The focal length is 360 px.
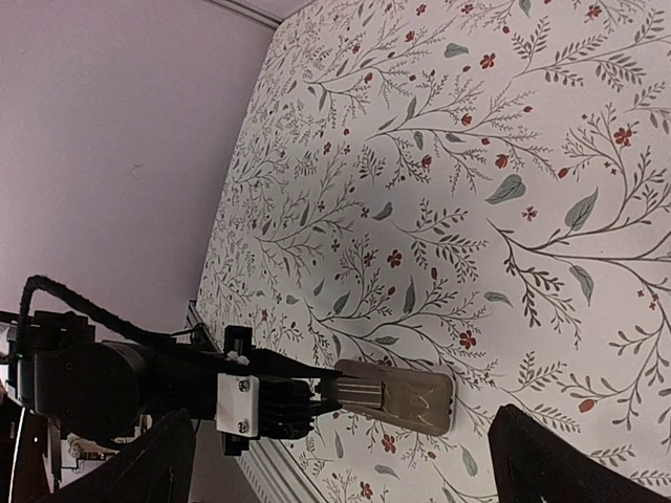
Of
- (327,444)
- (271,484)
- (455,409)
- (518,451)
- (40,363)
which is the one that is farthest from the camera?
(271,484)

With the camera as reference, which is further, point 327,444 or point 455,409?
point 327,444

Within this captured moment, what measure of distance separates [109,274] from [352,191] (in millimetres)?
637

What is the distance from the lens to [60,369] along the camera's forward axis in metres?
0.151

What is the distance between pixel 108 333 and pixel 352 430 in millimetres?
640

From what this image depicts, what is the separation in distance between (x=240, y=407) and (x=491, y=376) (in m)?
0.169

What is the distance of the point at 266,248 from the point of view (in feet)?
1.750

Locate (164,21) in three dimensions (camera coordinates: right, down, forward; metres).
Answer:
(-0.396, -0.522, 0.636)

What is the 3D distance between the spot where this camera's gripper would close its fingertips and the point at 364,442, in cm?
25.4

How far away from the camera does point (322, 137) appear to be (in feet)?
1.523

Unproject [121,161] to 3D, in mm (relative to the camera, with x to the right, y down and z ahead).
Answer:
(-475, -194, 672)

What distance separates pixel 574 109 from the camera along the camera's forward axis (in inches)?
7.96

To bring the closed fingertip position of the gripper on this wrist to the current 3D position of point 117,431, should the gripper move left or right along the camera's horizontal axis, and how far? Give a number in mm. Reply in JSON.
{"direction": "left", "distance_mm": 123}

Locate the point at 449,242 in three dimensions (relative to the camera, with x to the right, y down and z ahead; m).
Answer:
(0.090, -0.006, 0.279)

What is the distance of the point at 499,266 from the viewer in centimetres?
23.8

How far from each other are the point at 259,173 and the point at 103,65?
45.6 cm

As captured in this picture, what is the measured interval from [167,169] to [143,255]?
20.5 centimetres

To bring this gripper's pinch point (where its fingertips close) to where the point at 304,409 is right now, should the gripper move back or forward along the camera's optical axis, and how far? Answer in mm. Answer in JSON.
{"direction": "forward", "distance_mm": 92}

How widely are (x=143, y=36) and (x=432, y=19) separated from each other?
2.143ft

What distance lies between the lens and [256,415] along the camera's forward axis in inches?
7.18

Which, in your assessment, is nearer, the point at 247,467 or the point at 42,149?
the point at 247,467

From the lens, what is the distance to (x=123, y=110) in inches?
25.39

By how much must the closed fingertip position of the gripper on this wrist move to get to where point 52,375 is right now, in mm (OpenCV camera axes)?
(-160, 18, 55)

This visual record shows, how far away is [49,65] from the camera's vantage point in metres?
0.517

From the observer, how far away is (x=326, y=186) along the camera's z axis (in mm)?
435

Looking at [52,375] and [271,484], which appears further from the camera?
[271,484]

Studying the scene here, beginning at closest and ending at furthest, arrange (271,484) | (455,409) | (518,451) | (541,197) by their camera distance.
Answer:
(518,451)
(541,197)
(455,409)
(271,484)
